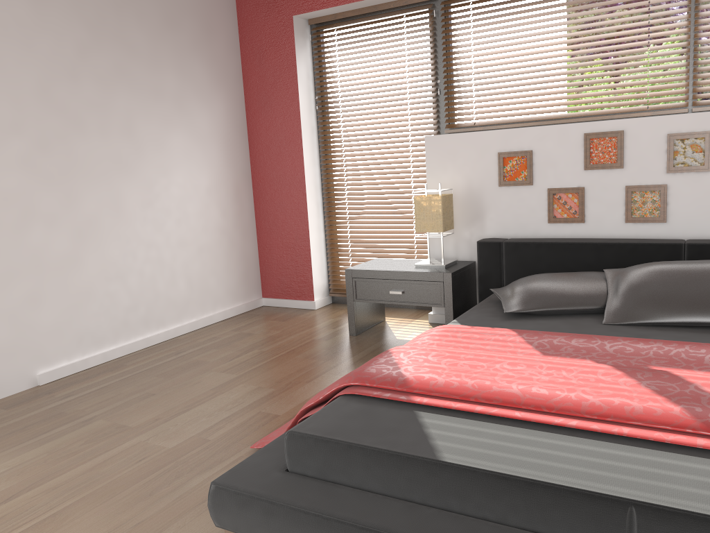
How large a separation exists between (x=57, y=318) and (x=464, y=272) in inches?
90.3

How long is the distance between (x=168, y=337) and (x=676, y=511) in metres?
3.34

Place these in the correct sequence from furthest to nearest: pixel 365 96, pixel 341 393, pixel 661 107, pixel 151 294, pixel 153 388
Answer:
pixel 365 96, pixel 151 294, pixel 661 107, pixel 153 388, pixel 341 393

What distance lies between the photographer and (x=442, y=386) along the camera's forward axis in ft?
6.28

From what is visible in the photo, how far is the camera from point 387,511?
1.55 meters

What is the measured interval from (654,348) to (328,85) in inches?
122

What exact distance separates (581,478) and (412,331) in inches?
96.5

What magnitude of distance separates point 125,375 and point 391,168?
86.3 inches

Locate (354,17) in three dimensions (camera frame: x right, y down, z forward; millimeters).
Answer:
(-2, -1732, 4284)

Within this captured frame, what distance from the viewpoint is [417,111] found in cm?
415

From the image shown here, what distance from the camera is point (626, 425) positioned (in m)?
1.62

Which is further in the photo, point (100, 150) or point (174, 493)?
point (100, 150)

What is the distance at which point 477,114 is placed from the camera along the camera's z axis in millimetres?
3995

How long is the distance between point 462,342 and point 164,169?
246 centimetres

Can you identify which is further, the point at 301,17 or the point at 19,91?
the point at 301,17

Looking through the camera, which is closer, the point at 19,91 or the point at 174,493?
the point at 174,493

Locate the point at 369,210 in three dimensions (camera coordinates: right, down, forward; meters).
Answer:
(0.10, -0.41, 4.52)

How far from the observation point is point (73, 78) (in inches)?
134

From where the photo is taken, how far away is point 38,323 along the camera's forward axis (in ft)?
10.7

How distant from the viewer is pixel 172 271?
407 centimetres

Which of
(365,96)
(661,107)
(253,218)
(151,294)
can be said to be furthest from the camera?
(253,218)

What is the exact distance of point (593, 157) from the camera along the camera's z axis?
3369mm

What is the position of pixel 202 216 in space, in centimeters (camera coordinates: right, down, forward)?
(-106, -35, 428)
